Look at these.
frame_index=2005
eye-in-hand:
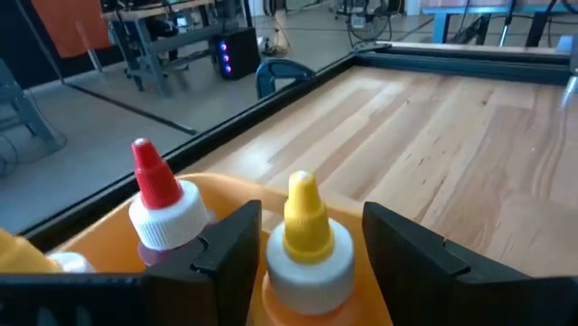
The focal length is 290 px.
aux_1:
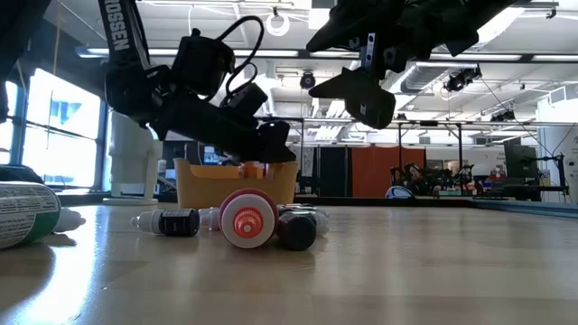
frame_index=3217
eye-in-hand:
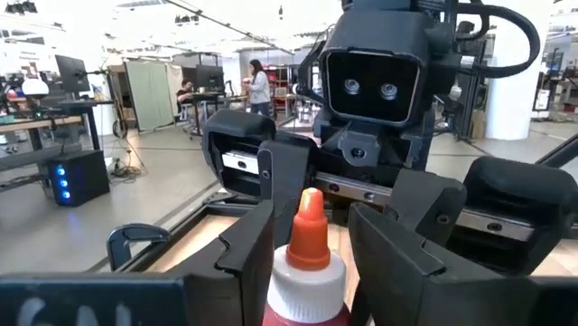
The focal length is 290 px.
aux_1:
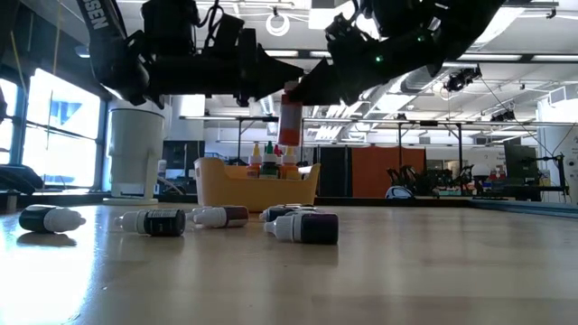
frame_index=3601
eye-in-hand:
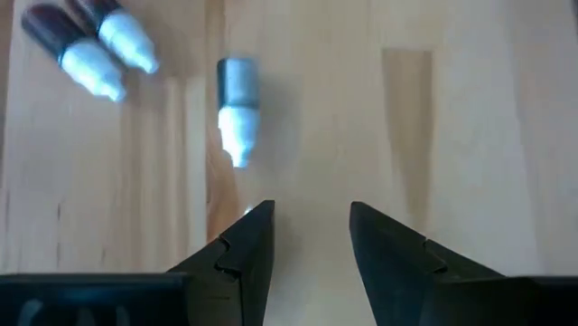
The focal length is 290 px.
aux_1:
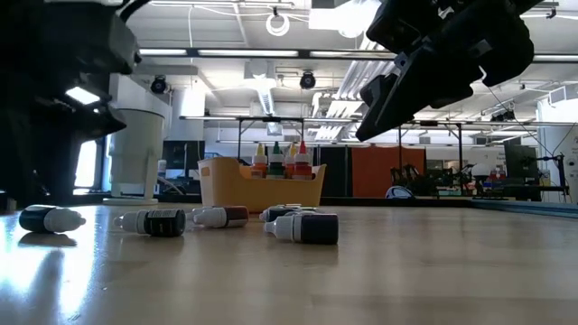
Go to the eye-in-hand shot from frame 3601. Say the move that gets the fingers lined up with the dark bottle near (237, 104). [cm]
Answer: It needs 3.4 centimeters left and 3.6 centimeters up.
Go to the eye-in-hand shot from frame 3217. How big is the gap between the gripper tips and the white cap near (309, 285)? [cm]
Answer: The gap is 2.7 centimeters.
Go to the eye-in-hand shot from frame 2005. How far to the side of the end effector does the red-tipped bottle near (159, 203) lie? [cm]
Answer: 5.9 centimeters left, more or less.
